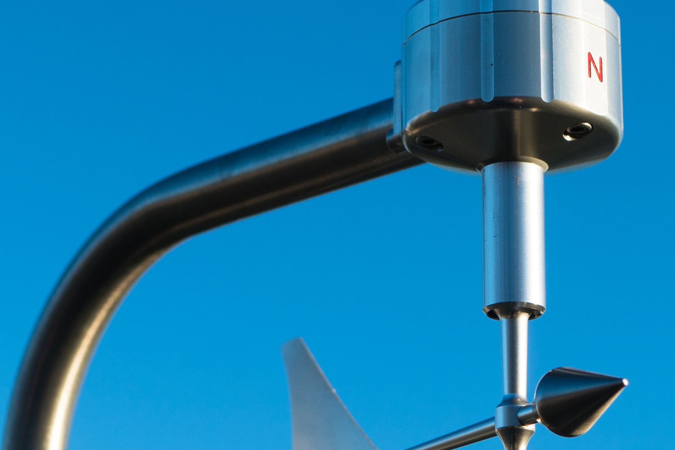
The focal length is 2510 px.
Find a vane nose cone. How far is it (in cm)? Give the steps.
Pixel: (575, 399)
Opposite edges: (538, 411), (627, 382)
Size in the image = sqrt((627 - 538)**2 + (411 - 382)**2) = 94 px
Actual size ~ 3.1 cm
Distance = focal length * actual size / size in the image = 2510 * 3.1 / 94 = 82.8 cm
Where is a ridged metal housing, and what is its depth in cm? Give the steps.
Pixel: (511, 74)
Opposite edges: (400, 72), (621, 77)
Size in the image = sqrt((621 - 400)**2 + (77 - 72)**2) = 221 px
Actual size ~ 7.6 cm
Distance = focal length * actual size / size in the image = 2510 * 7.6 / 221 = 86.3 cm
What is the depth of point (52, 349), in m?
1.157
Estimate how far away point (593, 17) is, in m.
0.878
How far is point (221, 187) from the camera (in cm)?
107.7
